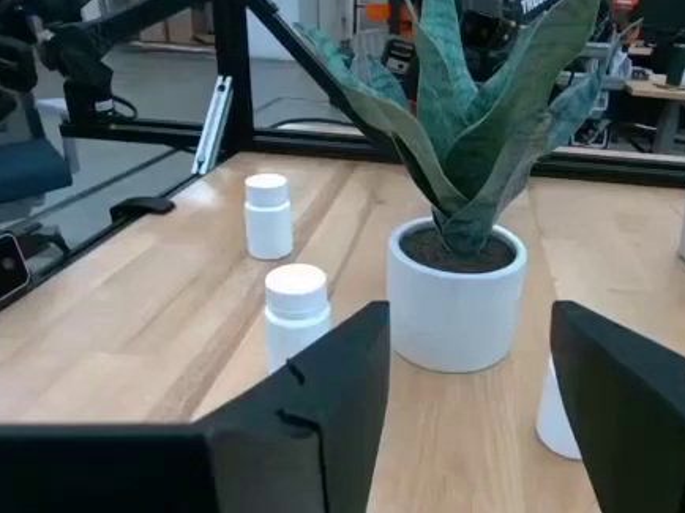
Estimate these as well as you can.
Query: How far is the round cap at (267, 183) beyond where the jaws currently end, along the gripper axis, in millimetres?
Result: 339
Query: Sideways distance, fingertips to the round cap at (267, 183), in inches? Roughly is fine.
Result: left 6
